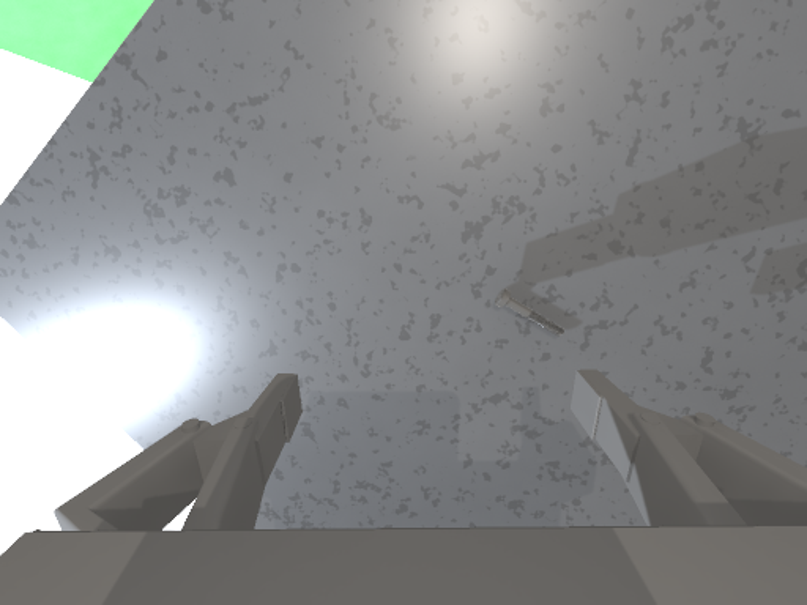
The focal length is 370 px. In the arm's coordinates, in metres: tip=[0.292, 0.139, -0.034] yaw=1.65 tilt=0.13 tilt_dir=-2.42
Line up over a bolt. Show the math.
Bolt: at (527, 312)
Going straight down, the gripper lands at: (435, 336)
Offset right in the image ≈ 0.045 m
Offset up in the image ≈ 0.015 m
Image right, in the arm's axes = (cos(yaw), sin(yaw)) = (cos(1.65), sin(1.65)) = (-0.079, 0.997)
Image up, in the arm's axes = (-sin(yaw), cos(yaw)) = (-0.997, -0.079)
Move = offset right × image right + offset up × image up = 0.045 × (-0.079, 0.997) + 0.015 × (-0.997, -0.079) = (-0.019, 0.044) m
Target = tip + move = (0.292, 0.139) + (-0.019, 0.044) = (0.273, 0.183) m
Length of the move = √((-0.019)² + 0.044²) = 0.048 m
Lined up before the move (within 0.02 m)? 0.048 ≥ 0.02, so no
